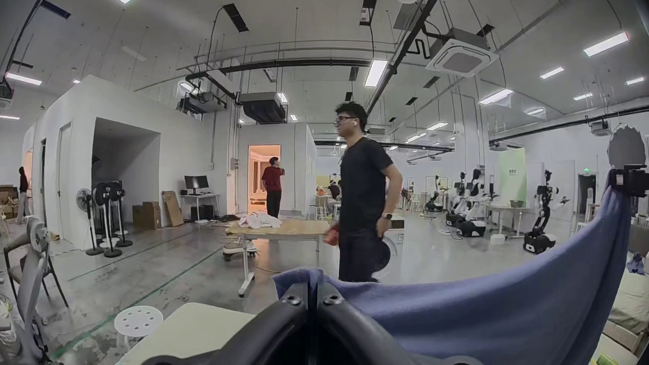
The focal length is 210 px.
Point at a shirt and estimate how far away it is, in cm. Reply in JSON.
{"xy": [365, 160], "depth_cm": 136.8}
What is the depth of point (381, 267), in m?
2.009
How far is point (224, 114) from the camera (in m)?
6.266
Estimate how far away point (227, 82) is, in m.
4.327
